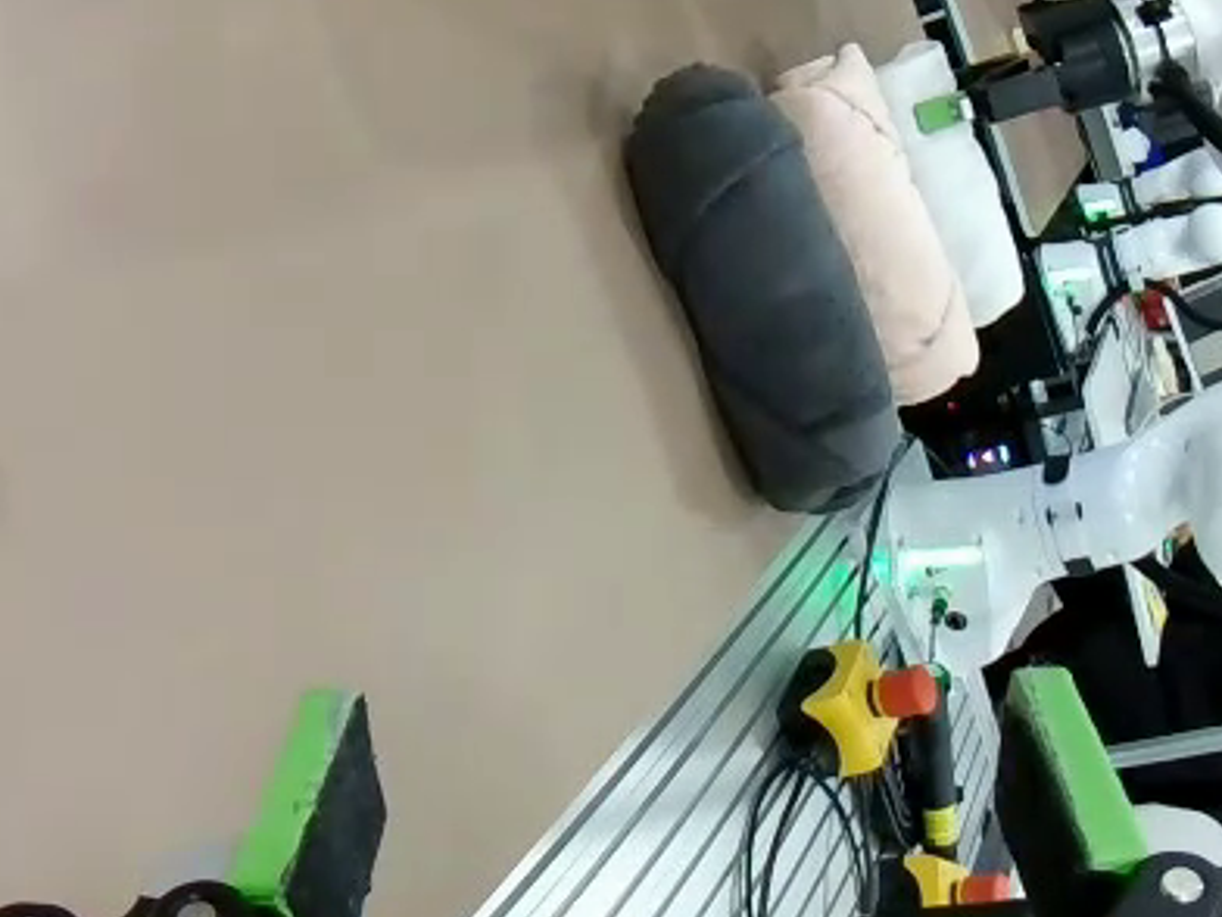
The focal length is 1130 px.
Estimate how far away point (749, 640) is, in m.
0.801
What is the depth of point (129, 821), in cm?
23.2
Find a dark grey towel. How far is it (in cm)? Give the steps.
Location: (740, 229)
Edges: (690, 319), (846, 254)
Span in pixels = sqrt((846 - 690)^2 + (319 - 254)^2) = 169 px
Actual span: about 7.7 cm
Depth = focal length * actual span / span in pixels = 1130 * 7.7 / 169 = 51.5 cm
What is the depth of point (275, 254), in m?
0.317
